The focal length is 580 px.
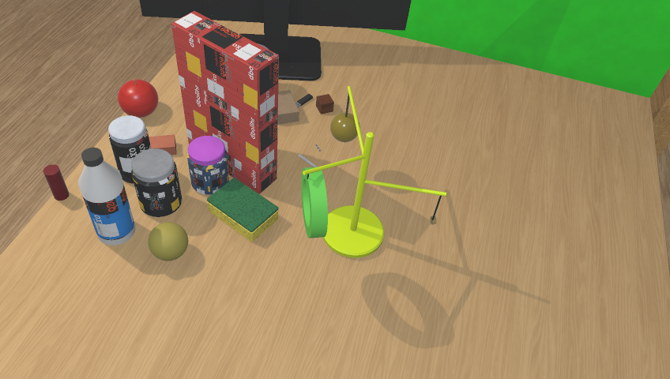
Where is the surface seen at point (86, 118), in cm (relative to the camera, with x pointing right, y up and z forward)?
(-98.7, 28.1, 228.7)

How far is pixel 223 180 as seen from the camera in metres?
1.098

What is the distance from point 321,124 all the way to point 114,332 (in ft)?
1.997

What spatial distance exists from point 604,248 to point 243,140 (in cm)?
71.5

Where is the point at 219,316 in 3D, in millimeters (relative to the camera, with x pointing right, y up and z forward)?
(-190, -208, 943)

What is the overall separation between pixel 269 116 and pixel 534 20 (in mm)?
791

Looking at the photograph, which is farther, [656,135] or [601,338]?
[656,135]

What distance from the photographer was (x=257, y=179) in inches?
43.09

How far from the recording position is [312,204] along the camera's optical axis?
0.841 m

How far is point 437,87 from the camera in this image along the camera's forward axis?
1.396 m

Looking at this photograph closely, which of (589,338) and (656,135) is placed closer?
(589,338)

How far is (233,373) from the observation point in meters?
0.881

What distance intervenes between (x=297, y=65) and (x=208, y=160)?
450mm

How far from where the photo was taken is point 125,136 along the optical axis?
3.355 feet

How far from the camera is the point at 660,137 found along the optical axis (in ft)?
6.911

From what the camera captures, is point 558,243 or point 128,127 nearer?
point 128,127

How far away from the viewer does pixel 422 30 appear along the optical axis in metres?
1.533
